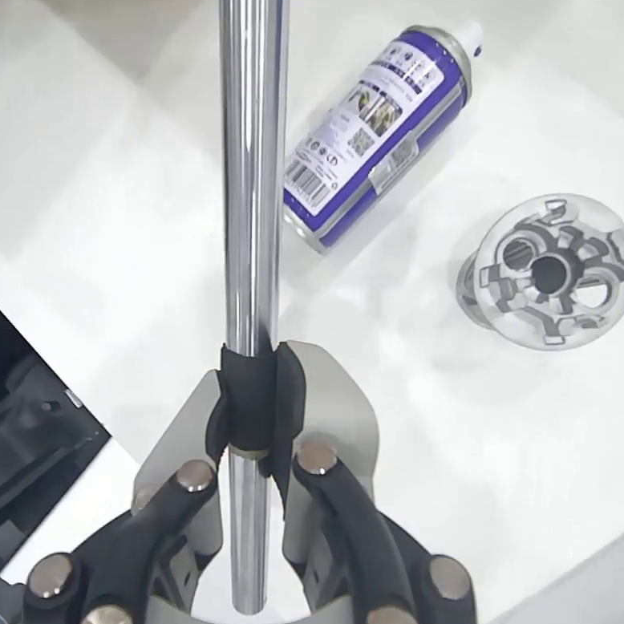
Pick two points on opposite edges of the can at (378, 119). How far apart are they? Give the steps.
Real span ~ 4.3 cm
Edges: (349, 93), (418, 156)
Span in pixels = sqrt((418 - 349)**2 + (156 - 93)**2) = 93 px
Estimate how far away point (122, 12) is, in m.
0.226
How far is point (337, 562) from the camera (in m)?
0.073
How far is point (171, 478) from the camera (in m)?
0.085
